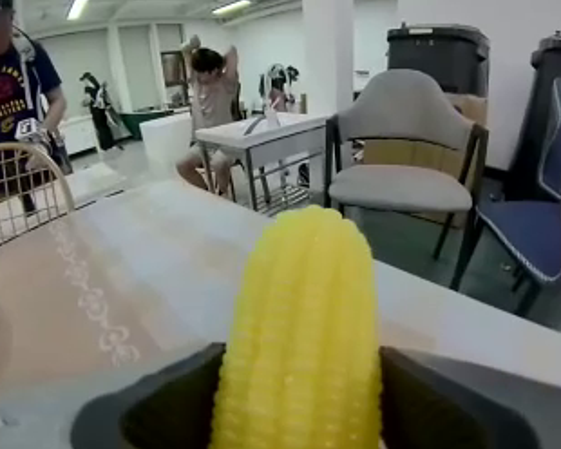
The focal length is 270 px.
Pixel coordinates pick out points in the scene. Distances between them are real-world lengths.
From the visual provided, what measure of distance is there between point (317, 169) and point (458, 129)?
3.708ft

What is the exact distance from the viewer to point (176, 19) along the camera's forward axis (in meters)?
4.781

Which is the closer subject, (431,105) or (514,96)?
(431,105)

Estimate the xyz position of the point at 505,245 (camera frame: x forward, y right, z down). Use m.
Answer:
(0.518, 0.522, 0.053)

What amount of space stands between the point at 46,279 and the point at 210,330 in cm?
17.0

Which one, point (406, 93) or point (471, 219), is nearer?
point (471, 219)

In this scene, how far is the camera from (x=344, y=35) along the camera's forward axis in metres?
1.385

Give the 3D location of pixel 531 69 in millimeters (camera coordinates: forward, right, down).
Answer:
(1264, 1699, -1049)

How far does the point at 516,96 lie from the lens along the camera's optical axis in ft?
4.656

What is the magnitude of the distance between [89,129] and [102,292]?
6.142m

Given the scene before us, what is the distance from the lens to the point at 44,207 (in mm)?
796

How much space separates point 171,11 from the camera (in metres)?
4.659

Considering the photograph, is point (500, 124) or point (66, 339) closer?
point (66, 339)

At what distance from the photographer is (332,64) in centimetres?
143.5

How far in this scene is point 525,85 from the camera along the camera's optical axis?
134.1 cm

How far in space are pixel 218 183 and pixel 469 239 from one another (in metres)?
1.811

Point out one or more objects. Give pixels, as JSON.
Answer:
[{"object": "corn cob", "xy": [295, 303]}]

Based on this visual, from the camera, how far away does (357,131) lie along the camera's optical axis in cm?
93.1
